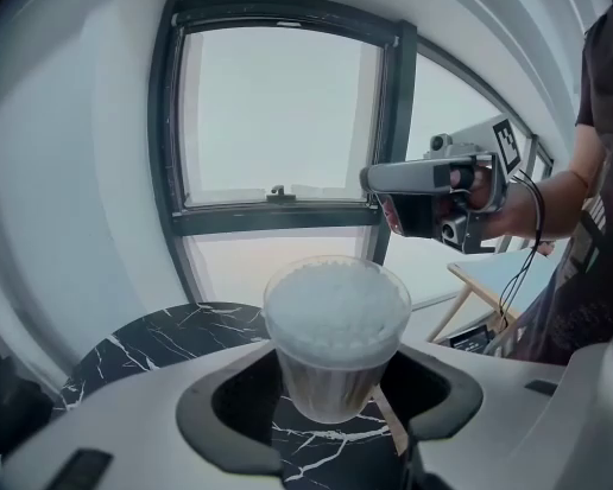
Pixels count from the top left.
How far do you reckon pixel (x=395, y=250) is from pixel (x=396, y=205) in inches?
32.7 in
Estimate how far from the lens pixel (x=480, y=279) is. Measure in inches.
21.3 in
What's farther from the viewpoint: pixel (x=396, y=205) or pixel (x=221, y=172)?
Pixel (x=221, y=172)
Report the depth value at pixel (x=335, y=95). Measure in inches.
23.3 in
What distance separates pixel (x=335, y=95) from pixel (x=404, y=107) in inches?
10.8 in
Is pixel (x=278, y=93) nearer the camera than pixel (x=395, y=250) is?
Yes
